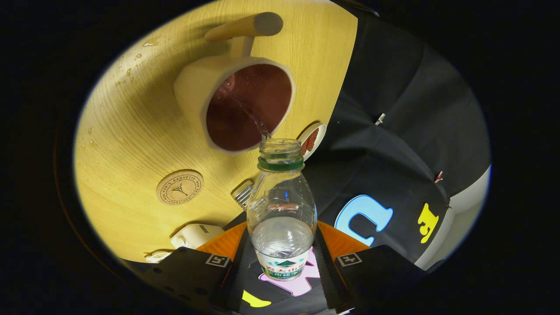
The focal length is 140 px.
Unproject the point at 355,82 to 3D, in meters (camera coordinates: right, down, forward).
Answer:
(0.452, -0.584, 0.687)

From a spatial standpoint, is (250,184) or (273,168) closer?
(273,168)

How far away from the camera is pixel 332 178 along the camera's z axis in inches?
27.36

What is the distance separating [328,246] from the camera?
0.09 meters

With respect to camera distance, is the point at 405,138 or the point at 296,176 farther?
the point at 405,138

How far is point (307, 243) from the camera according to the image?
9.9 cm

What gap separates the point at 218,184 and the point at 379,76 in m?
1.00

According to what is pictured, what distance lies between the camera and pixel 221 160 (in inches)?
11.15

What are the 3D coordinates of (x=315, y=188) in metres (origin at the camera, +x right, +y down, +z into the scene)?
(0.154, 0.142, 0.671)

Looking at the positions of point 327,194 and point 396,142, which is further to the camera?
point 396,142

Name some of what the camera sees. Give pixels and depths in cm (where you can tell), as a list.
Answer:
- round coaster (180,187): 22.5 cm
- yellow wooden table (131,131)
- clear plastic bottle (281,210)
- thin stream (251,117)
- cream cup (192,87)

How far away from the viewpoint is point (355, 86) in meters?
0.71

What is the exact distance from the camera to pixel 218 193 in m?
0.35

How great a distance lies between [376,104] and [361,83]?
0.18m

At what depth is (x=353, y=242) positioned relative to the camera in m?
0.09

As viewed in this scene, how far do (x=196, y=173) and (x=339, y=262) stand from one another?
0.28 m

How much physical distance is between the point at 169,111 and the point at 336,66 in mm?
470

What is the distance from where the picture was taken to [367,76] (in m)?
0.60
